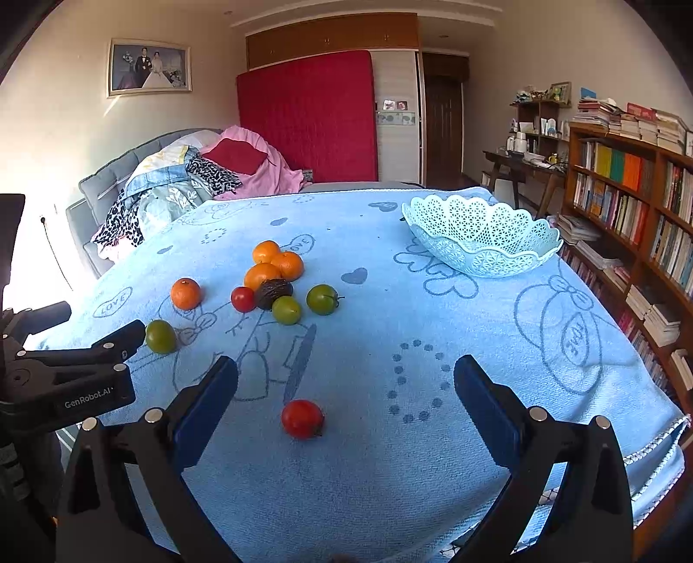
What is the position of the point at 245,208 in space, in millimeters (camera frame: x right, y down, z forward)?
(-229, -178, 581)

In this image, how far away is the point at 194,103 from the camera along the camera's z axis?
201.6cm

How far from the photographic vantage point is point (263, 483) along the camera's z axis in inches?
4.92

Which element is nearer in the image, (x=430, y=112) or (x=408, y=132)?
(x=408, y=132)

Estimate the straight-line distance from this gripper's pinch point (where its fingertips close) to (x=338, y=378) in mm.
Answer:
76

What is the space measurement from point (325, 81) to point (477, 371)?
136.49 inches

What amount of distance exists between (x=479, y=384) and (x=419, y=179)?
12.055 feet

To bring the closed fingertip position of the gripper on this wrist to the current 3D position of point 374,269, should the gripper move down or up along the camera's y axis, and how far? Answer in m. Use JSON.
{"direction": "up", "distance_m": 0.055}

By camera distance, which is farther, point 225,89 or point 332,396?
point 225,89

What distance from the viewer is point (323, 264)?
0.347 m

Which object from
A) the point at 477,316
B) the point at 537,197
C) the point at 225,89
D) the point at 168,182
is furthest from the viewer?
the point at 225,89

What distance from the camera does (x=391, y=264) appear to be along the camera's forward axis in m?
0.334

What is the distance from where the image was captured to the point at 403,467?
0.131 m

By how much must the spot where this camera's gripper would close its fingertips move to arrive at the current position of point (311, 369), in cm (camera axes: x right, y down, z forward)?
(-2.7, 3.2, 7.6)

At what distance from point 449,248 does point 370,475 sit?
0.685ft

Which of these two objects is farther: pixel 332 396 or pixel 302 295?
pixel 302 295

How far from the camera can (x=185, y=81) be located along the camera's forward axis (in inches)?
69.73

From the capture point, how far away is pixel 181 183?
1.066 meters

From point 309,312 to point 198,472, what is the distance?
0.183m

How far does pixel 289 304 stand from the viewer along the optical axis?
243 mm

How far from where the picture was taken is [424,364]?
19.8 cm

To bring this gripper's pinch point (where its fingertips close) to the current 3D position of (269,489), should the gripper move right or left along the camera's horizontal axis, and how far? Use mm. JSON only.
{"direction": "left", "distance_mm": 46}

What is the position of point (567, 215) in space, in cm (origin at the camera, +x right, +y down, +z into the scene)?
(149.0, -45.7, 126.4)

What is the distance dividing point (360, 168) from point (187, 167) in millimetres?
2252

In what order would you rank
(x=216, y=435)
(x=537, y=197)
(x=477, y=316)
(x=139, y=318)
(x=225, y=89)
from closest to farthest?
(x=216, y=435) < (x=477, y=316) < (x=139, y=318) < (x=537, y=197) < (x=225, y=89)

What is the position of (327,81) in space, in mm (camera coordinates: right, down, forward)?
(-194, -2422, 2513)

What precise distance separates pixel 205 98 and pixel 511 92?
3.566 m
